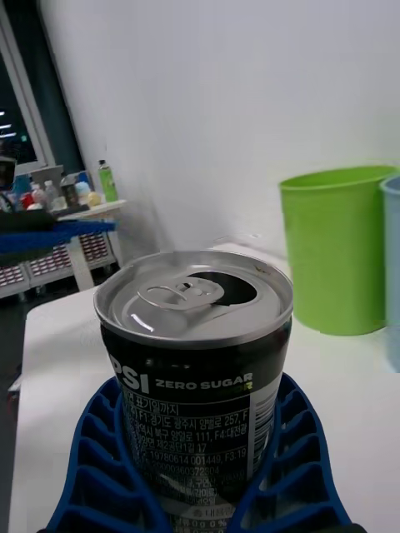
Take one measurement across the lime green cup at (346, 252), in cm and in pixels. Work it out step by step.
Actual span ≈ 26.2 cm
Edges: (338, 170), (355, 334)
Apparent span = √((355 - 338)² + (334 - 170)²) = 165 px
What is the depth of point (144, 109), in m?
1.312
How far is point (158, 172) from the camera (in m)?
1.421
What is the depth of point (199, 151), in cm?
101.8
